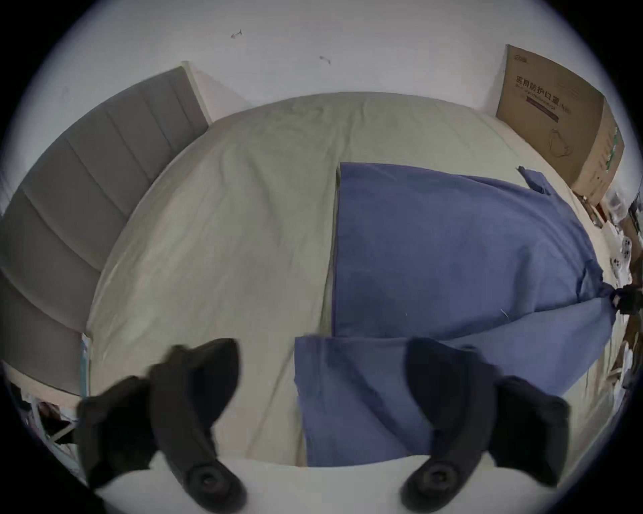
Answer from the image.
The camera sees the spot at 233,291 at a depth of 18 cm.
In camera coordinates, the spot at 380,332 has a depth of 15 cm.
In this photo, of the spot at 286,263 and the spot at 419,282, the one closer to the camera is the spot at 419,282.
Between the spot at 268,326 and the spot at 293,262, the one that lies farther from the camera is the spot at 293,262.
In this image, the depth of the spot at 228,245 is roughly 22 cm.
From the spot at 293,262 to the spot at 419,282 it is 13 cm.
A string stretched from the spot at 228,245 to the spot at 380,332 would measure 19 cm.
